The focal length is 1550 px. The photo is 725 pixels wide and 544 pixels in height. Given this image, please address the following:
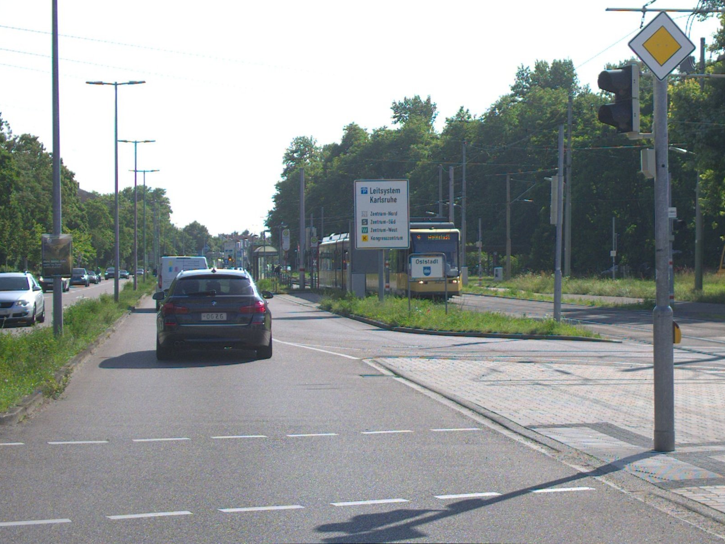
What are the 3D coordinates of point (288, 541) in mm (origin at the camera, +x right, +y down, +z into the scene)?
(-399, 1454, 8443)

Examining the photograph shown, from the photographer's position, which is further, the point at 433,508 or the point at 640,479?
the point at 640,479

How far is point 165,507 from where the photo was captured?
31.0 feet

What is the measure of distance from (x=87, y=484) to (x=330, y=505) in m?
1.82

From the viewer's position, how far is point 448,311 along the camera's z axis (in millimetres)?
43188

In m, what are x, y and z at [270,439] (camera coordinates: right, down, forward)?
(-0.79, 1.42, 13.29)

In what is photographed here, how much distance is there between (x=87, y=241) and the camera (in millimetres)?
29987

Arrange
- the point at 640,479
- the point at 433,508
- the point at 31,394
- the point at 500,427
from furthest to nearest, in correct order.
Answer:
the point at 31,394 → the point at 500,427 → the point at 640,479 → the point at 433,508

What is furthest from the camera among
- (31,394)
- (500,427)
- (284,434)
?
(31,394)

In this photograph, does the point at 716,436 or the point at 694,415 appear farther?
the point at 694,415

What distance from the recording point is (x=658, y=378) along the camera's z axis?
2102 centimetres

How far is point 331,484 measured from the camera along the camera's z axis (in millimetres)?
10659

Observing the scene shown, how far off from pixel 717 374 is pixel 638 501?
490 inches

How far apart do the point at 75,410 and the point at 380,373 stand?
22.5 ft

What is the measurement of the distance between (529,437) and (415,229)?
40.2 meters

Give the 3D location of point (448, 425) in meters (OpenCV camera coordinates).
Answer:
(0.81, 1.44, 14.66)

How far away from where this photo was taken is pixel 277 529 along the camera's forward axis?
8739mm

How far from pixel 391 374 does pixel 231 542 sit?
1353cm

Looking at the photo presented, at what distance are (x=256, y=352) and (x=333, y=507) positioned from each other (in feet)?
55.6

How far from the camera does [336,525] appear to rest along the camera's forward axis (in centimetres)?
886

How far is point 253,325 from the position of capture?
23883 mm

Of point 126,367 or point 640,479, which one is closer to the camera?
point 640,479

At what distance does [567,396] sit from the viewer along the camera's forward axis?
17.8 meters
